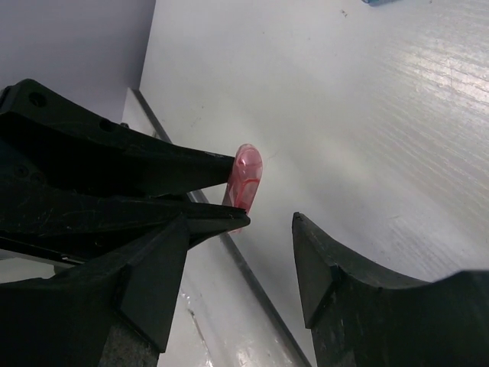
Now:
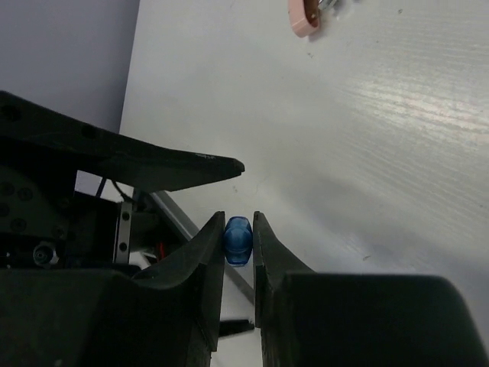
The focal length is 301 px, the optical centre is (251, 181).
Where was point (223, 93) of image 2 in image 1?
[243, 51]
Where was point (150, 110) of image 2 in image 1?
[169, 62]
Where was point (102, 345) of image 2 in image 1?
on the gripper
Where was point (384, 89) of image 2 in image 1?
[428, 65]
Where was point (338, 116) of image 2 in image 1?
[365, 93]
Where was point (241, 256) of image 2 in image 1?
moved
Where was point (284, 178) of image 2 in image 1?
[295, 157]
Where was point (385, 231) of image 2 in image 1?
[398, 237]
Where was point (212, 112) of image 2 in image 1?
[230, 71]
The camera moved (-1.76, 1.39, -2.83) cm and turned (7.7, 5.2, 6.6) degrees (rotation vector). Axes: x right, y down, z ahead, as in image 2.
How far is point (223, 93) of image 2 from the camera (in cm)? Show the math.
Same point in image 1: (243, 51)
Lens distortion: small
Without the rotation = (243, 51) rotated by (-7.7, -5.2, -6.6) degrees = (204, 99)
Parallax in x = 204 - 223 = -19 px
Pixels from centre = 204 - 251 = -47 px
Depth = (focal length * move right - pixels from centre * move ahead) / parallax = (301 * (-1.76) - (-47) * (-2.83)) / (-19) = (-529.76 - 133.01) / (-19) = -662.77 / (-19) = 34.9 cm
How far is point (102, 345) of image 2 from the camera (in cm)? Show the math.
Same point in image 1: it moves with the camera, so can't triangulate
Depth: about 3.3 cm
